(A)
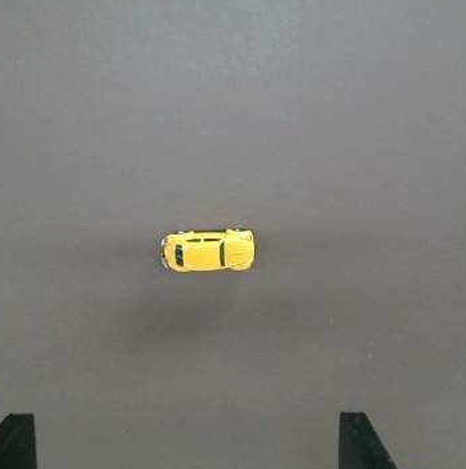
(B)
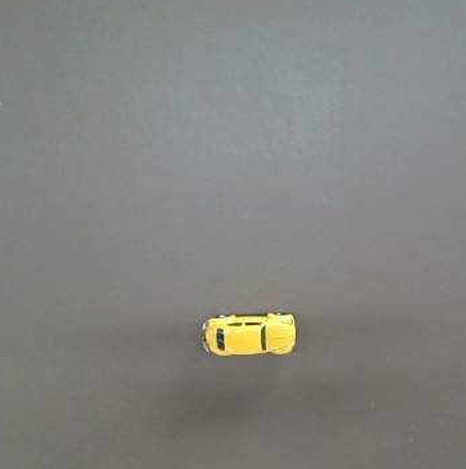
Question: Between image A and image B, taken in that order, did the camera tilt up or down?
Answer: up

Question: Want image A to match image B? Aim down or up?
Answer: up

